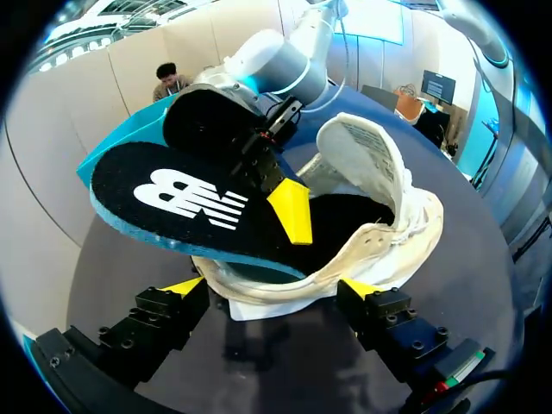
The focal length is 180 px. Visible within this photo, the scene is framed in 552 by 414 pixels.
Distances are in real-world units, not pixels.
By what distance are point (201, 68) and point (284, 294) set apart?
2.556 meters

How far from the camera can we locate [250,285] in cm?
11.0

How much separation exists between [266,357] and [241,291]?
9.7 centimetres

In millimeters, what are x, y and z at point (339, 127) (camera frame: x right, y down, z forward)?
(39, -50, 96)

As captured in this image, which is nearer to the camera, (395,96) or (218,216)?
(218,216)

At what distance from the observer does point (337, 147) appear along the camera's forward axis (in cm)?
11.2

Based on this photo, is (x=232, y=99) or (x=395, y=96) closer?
(x=232, y=99)

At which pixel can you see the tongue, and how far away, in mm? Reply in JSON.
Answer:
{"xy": [362, 154], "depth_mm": 104}

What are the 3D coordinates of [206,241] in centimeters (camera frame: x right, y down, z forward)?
(-2.6, 1.2, 6.6)

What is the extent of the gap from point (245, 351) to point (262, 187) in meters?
0.161

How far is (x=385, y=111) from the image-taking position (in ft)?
1.610

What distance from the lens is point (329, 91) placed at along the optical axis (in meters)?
0.663

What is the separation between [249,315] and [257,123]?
182 millimetres

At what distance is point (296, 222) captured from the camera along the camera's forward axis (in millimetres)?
109

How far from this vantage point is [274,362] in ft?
0.438

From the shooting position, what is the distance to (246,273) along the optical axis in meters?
0.115

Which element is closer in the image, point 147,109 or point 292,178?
point 292,178

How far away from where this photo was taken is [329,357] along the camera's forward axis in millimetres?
130
